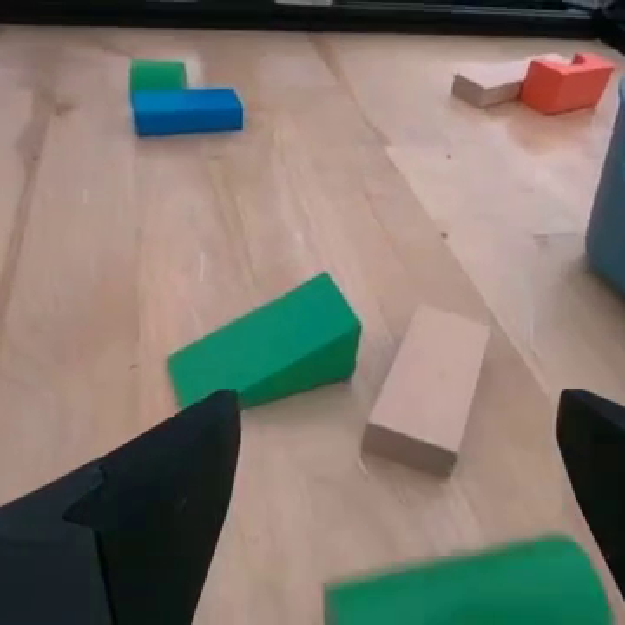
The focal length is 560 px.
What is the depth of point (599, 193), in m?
0.243
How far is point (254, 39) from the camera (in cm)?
44.5
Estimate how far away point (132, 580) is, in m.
0.064
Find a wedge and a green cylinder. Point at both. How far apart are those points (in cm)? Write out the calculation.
Wedge: at (263, 363), depth ≈ 18.3 cm
Green cylinder: at (469, 587), depth ≈ 12.5 cm
Gap across the image ≈ 7.1 cm
Depth gap = 18.3 − 12.5 = 5.8 cm
Distance = √(gap across the image² + depth gap²) = √(7.1² + 5.8²) = 9.2 cm
